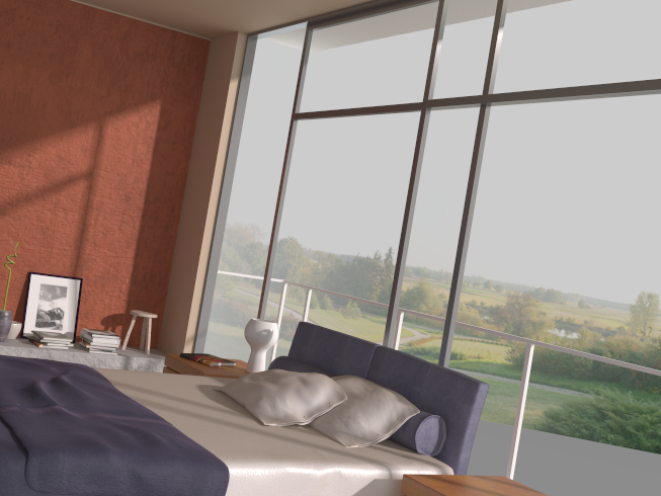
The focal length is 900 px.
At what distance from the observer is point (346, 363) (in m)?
5.02

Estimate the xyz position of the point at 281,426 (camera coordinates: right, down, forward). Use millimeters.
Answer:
(-228, 834, 4221)

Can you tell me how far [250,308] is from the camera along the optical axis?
2488 centimetres

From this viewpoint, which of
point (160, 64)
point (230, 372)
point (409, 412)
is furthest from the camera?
point (160, 64)

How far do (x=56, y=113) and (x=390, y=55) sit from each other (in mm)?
17981

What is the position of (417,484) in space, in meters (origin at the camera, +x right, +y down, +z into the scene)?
(0.35, 0.94, 3.64)

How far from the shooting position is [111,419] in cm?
363

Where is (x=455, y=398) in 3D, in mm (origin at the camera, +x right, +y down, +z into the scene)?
(581, 702, 4243)

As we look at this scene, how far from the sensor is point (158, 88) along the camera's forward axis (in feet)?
26.1

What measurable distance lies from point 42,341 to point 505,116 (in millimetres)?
18861

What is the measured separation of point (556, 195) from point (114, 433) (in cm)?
2174

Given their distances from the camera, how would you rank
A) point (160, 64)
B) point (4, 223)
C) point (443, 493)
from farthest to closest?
point (160, 64) → point (4, 223) → point (443, 493)

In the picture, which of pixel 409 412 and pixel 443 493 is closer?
pixel 443 493

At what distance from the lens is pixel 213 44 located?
26.7 feet

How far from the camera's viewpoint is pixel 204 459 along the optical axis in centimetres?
337

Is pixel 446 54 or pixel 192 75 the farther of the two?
pixel 446 54

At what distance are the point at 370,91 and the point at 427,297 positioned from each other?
19.1 feet

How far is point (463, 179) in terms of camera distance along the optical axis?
24.2 metres

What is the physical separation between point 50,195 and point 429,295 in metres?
17.6

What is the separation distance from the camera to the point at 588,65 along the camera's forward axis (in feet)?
78.4

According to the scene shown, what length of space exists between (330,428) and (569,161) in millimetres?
20934

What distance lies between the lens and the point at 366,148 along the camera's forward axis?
24.6 m
